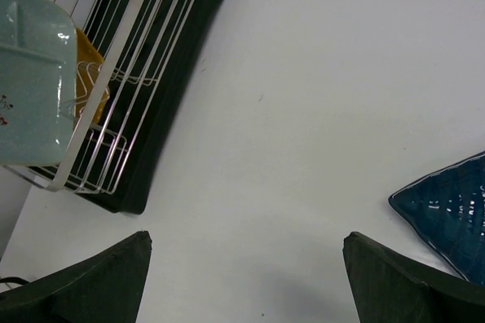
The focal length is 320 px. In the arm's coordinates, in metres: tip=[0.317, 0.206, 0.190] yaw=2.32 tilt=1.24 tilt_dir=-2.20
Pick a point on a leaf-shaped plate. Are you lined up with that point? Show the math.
Leaf-shaped plate: pixel (467, 222)
Going straight down, the gripper lands at: (350, 270)
Gap right in the image ≈ 0.104 m
Gap up in the image ≈ 0.033 m
Image right, in the arm's axes = (cos(yaw), sin(yaw)) = (cos(2.32), sin(2.32)) = (-0.681, 0.732)
Image up, in the arm's axes = (-sin(yaw), cos(yaw)) = (-0.732, -0.681)
Move = gap right × image right + gap up × image up = 0.104 × (-0.681, 0.732) + 0.033 × (-0.732, -0.681) = (-0.095, 0.054) m
New position = tip + move = (0.317, 0.206) + (-0.095, 0.054) = (0.222, 0.260) m
Length of the move = √((-0.095)² + 0.054²) = 0.109 m
Lined up (within 0.02 m)? 0.109 ≥ 0.02, so no
